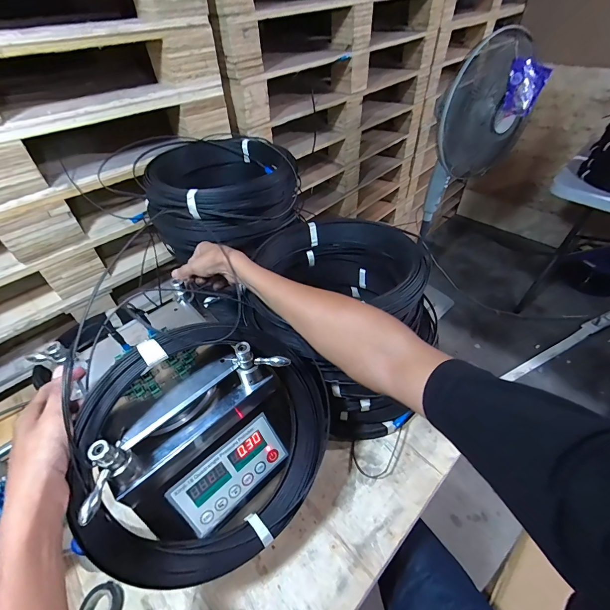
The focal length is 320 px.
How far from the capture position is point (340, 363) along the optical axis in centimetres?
35.7

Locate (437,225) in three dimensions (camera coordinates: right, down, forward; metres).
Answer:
(0.929, -0.556, 2.219)

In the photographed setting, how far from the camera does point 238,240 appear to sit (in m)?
0.661

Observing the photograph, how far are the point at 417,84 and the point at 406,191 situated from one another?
0.528m

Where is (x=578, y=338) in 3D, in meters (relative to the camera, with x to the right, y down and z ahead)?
(1.420, 0.172, 1.646)

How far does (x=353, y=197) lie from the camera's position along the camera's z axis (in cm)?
139.3

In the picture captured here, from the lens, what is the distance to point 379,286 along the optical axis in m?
0.679

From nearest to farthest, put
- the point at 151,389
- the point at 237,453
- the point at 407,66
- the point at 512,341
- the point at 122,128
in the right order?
the point at 151,389, the point at 237,453, the point at 122,128, the point at 407,66, the point at 512,341

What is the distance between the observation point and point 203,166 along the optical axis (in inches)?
28.63

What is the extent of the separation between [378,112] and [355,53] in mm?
303

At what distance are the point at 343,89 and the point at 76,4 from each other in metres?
0.819

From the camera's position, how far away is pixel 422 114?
1.441 m

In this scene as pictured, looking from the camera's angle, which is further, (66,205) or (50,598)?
(66,205)

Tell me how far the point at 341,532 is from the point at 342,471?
8.9 centimetres

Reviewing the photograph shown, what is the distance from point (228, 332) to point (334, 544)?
1.256ft

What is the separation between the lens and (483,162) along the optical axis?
4.146ft

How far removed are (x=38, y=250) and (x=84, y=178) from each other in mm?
188

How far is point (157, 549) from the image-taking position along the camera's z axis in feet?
1.189

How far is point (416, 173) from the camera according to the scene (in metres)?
1.727

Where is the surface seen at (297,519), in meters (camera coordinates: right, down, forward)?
(-0.012, 0.353, 0.520)

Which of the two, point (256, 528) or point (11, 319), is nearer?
point (256, 528)

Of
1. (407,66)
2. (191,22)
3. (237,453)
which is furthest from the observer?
(407,66)

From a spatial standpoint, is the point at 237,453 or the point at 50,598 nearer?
the point at 50,598
